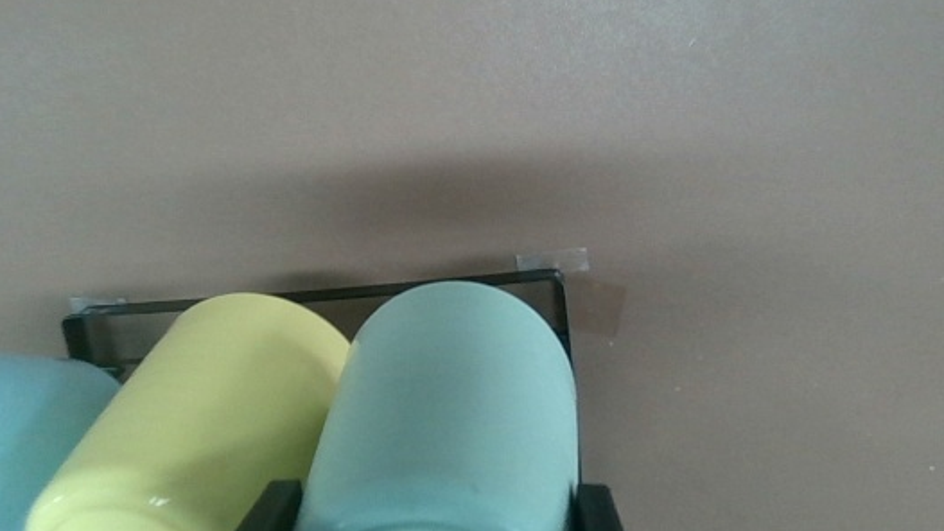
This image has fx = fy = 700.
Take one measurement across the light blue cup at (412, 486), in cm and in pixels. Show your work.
Real size ≈ 5.5 cm
Edges: (307, 485), (572, 489)
Size in pixels = sqrt((572 - 307)^2 + (489 - 485)^2) = 265 px
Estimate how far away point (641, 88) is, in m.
0.281
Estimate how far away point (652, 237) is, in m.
0.296
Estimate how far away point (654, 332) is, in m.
0.307
